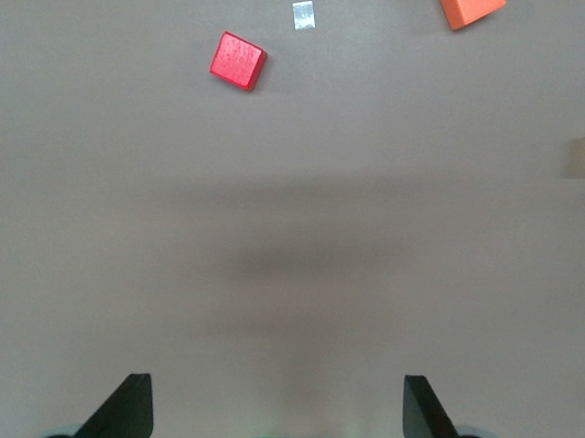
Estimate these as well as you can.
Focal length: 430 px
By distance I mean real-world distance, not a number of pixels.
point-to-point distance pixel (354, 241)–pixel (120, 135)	34.3 cm.
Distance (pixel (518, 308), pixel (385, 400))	24.8 cm.
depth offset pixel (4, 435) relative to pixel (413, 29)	20.3 cm.
